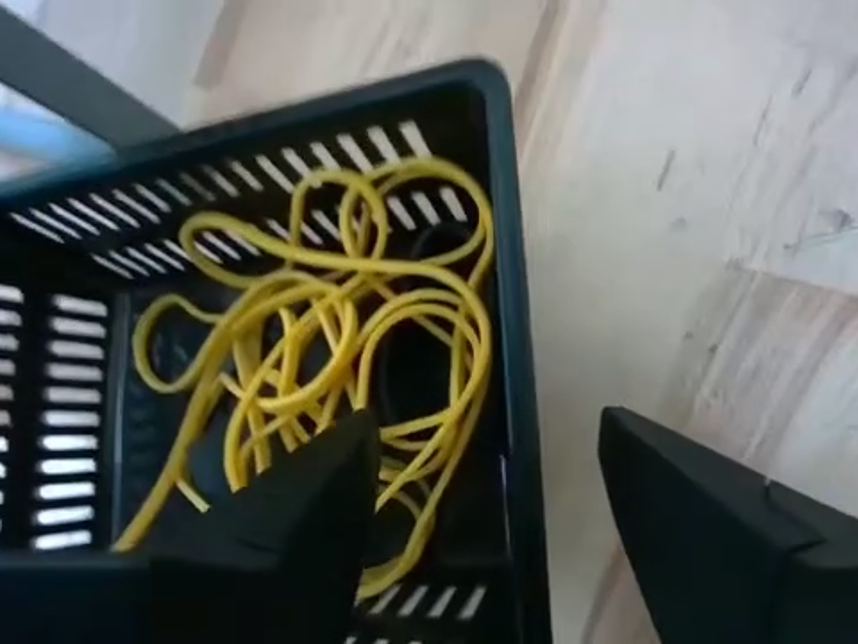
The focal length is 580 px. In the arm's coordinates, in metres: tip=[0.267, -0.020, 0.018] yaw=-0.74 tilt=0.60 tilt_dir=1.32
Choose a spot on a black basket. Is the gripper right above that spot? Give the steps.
Black basket: at (49, 258)
Where the gripper would land: (528, 428)
Offset right in the picture: about -0.122 m
Offset up in the picture: about 0.046 m
Picture right, in the arm's axes = (cos(yaw), sin(yaw)) = (cos(-0.74), sin(-0.74)) = (0.738, -0.674)
Picture up, in the arm's axes = (-sin(yaw), cos(yaw)) = (0.674, 0.738)
Move = offset right * picture right + offset up * picture up = -0.122 * (0.738, -0.674) + 0.046 * (0.674, 0.738) = (-0.059, 0.116) m
Goal = tip + move = (0.267, -0.020) + (-0.059, 0.116) = (0.208, 0.096) m
Length of the move = sqrt((-0.059)^2 + 0.116^2) = 0.130 m
Lined up (within 0.02 m)? 0.130 >= 0.02, so no
